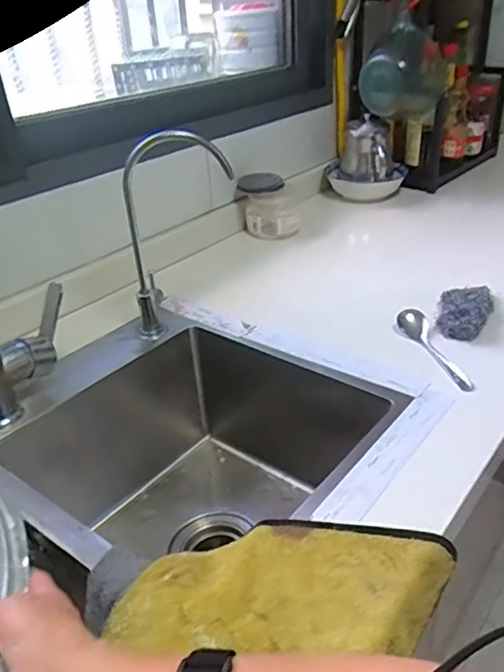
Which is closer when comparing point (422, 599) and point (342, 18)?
point (422, 599)

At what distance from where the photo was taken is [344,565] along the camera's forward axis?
447 millimetres

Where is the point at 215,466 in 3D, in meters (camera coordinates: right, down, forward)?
(-0.051, 0.192, 0.846)

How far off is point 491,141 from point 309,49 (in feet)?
1.802

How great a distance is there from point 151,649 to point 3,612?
94mm

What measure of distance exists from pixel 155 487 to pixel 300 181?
0.700 m

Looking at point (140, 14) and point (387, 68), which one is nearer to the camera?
point (387, 68)

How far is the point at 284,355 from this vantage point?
72.2cm

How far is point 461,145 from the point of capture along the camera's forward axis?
4.286ft

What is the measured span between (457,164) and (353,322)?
441 mm

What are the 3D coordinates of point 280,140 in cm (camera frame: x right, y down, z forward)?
(6.0, -38.6, 117.3)

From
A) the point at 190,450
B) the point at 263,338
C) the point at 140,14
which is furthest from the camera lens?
the point at 140,14

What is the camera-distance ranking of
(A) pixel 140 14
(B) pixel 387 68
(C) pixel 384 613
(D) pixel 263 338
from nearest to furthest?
1. (C) pixel 384 613
2. (D) pixel 263 338
3. (B) pixel 387 68
4. (A) pixel 140 14

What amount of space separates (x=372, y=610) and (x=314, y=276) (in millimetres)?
907

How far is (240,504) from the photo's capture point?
79.4 centimetres

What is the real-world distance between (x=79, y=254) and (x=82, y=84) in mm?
946

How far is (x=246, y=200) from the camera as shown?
1.039m

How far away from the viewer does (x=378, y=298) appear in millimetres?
1273

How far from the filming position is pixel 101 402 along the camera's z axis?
2.867ft

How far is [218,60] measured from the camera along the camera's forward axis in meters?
1.185

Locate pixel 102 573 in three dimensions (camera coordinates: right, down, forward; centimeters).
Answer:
(-11.9, 19.1, 46.8)

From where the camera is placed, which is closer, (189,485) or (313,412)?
(189,485)

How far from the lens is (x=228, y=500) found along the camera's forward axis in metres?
0.802
